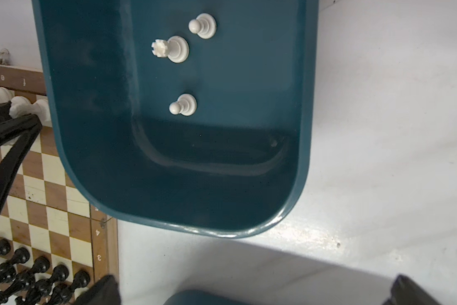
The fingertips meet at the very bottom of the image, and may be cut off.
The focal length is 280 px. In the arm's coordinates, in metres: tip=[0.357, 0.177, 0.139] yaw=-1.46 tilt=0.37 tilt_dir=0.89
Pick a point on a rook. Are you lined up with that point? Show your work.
Rook: at (172, 47)
Spot straight below the gripper: (278, 209)
Offset right in the image ~ -0.089 m
Offset up in the image ~ 0.084 m
Image right, in the arm's axes = (cos(yaw), sin(yaw)) = (cos(-1.46), sin(-1.46)) = (0.111, -0.994)
Image up, in the arm's axes = (-sin(yaw), cos(yaw)) = (0.994, 0.111)
Move = offset right * image right + offset up * image up = -0.089 * (0.111, -0.994) + 0.084 * (0.994, 0.111) = (0.074, 0.098) m
Goal = tip + move = (0.357, 0.177) + (0.074, 0.098) = (0.431, 0.275) m
Length of the move = sqrt(0.074**2 + 0.098**2) = 0.123 m
Lined up (within 0.02 m)? 0.123 >= 0.02, so no
